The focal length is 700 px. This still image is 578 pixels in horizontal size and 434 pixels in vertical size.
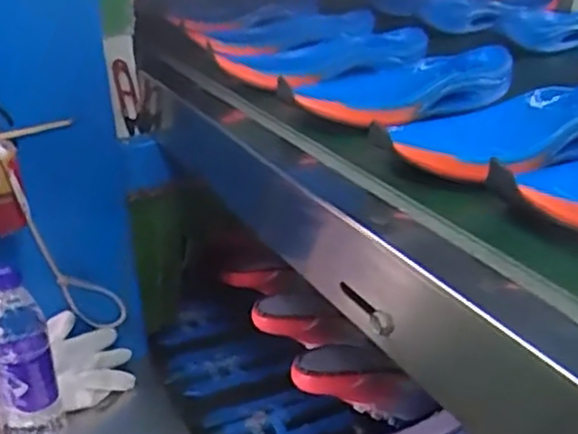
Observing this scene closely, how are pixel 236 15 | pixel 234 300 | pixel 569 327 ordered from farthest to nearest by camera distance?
pixel 234 300
pixel 236 15
pixel 569 327

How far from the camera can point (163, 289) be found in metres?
1.037

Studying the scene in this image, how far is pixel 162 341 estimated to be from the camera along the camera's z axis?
3.553ft

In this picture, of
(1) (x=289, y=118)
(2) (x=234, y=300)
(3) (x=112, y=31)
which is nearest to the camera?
(1) (x=289, y=118)

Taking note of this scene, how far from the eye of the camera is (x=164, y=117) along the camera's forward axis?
2.930 ft

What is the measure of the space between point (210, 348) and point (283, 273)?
0.509ft

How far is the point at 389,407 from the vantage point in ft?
2.760

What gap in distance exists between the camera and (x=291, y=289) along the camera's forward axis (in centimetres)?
100.7

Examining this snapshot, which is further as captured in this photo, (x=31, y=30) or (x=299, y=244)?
(x=31, y=30)

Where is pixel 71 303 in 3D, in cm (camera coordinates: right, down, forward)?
(-27.4, 10.9, 87.6)

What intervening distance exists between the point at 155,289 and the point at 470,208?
0.639 meters

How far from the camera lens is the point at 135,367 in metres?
0.935

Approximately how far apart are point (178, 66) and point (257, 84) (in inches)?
7.53

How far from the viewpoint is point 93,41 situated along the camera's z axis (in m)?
0.836

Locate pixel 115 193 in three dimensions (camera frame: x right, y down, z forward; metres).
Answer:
(-0.217, -0.029, 0.883)

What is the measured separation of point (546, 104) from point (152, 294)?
640 millimetres

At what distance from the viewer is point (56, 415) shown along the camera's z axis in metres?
0.832

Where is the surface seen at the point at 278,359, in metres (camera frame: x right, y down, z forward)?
(-0.015, 0.201, 0.977)

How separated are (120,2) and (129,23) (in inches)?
0.97

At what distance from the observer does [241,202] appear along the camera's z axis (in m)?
0.646

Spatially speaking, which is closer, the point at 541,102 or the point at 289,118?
the point at 541,102

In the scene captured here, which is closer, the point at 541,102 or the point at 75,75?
the point at 541,102

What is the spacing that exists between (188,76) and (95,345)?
35.4cm
